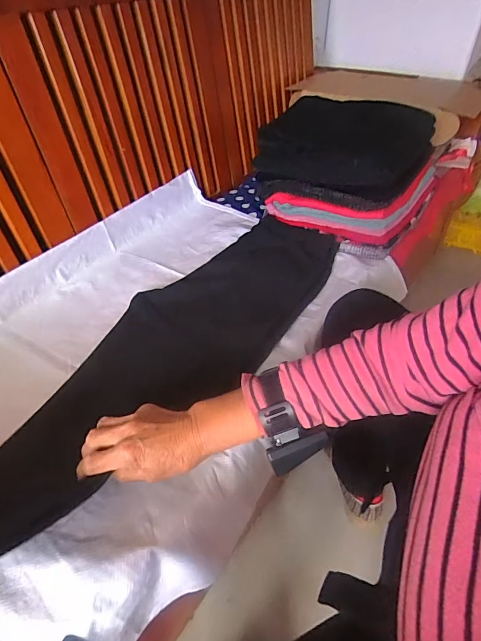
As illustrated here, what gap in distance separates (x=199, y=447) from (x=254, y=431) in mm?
61

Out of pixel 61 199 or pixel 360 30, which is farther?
pixel 360 30

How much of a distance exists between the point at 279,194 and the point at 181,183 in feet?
0.830

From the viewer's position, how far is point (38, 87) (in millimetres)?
644

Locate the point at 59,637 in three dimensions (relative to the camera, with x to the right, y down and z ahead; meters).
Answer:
(-0.163, 0.286, 0.358)

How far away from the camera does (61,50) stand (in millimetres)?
669

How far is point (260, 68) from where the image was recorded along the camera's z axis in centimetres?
114.4

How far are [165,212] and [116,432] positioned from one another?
62.1 cm

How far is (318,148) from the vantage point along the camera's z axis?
31.41 inches

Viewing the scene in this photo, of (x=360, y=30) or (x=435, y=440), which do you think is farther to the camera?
(x=360, y=30)

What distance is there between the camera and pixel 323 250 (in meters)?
0.788

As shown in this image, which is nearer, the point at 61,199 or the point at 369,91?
the point at 61,199

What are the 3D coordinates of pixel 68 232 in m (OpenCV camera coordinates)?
(-0.324, -0.166, 0.749)

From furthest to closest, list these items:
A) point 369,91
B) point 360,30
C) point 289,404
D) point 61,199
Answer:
point 360,30
point 369,91
point 61,199
point 289,404

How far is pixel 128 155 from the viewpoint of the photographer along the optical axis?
833 millimetres

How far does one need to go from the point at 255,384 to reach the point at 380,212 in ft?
1.537

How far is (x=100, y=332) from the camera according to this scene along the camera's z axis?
0.666 meters

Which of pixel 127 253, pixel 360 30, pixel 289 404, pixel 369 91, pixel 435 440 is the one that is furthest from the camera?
pixel 360 30

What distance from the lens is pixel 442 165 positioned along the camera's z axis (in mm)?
1049

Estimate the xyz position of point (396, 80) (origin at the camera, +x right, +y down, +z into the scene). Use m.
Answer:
(0.434, -0.668, 1.105)

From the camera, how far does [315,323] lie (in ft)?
2.093

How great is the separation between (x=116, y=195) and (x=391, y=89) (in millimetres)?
820

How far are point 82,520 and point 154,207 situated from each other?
661mm
